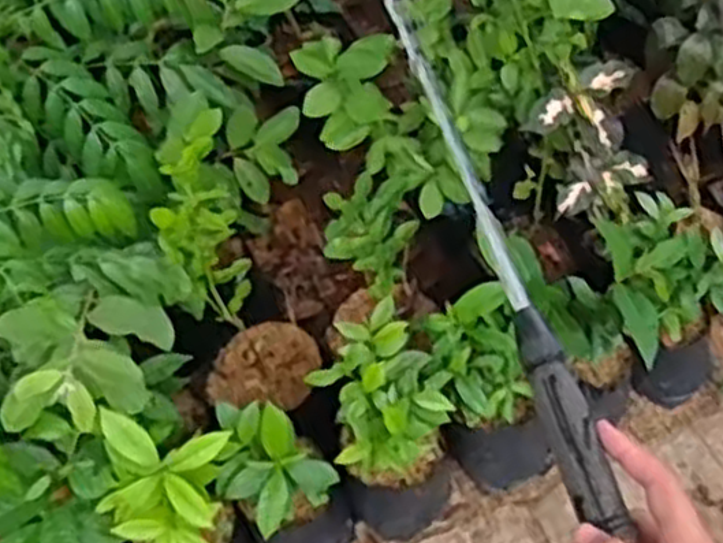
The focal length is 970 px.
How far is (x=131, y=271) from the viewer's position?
1317 mm

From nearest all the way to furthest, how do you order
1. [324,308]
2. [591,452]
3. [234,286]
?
[591,452]
[234,286]
[324,308]

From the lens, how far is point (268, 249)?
6.600ft

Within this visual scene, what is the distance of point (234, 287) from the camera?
1528 mm

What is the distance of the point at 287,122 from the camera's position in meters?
1.659

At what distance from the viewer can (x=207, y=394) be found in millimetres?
1628

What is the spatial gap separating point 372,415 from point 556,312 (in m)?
0.310

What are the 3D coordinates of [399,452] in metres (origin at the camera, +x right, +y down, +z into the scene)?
(0.057, 0.250, 1.368)

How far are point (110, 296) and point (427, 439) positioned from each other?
49.8 cm

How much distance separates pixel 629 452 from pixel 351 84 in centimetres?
109.3

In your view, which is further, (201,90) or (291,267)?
(291,267)

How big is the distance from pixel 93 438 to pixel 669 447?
0.946 m

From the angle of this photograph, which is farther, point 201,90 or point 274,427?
point 201,90

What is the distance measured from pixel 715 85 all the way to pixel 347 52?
2.007 feet

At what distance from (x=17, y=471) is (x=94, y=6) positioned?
747 mm

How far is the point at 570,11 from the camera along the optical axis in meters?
1.443

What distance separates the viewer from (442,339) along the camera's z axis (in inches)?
57.33

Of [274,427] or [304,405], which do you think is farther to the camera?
[304,405]

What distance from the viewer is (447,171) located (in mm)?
1564

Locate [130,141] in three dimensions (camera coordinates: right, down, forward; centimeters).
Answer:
(-35.1, -20.2, 152.7)

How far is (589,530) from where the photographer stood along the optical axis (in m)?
0.456

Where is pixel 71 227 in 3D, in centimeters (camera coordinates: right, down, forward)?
(-38.1, -6.1, 133.8)

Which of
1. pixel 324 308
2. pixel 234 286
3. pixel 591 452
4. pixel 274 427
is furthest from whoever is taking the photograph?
pixel 324 308
